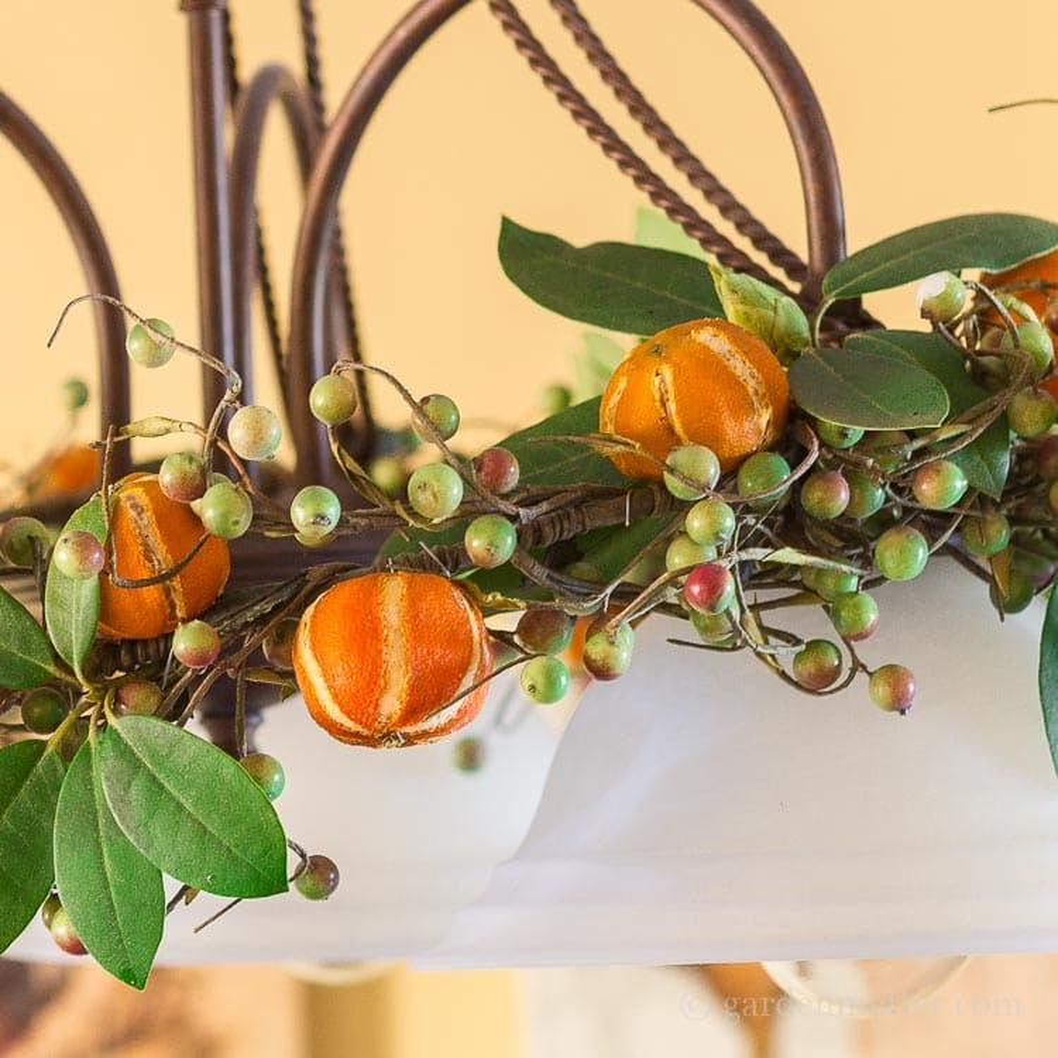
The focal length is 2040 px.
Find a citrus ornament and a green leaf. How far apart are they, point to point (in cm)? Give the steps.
Citrus ornament: at (392, 659), depth ≈ 54.8 cm
Green leaf: at (106, 876), depth ≈ 55.8 cm
Offset in the image plane ≈ 9.9 cm
Depth offset = 55.8 − 54.8 = 1.0 cm
Straight-line distance = √(offset in the image plane² + depth offset²) = √(9.9² + 1.0²) = 10.0 cm
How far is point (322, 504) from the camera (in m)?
0.536
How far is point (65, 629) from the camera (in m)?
0.569
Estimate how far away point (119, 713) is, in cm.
57.2
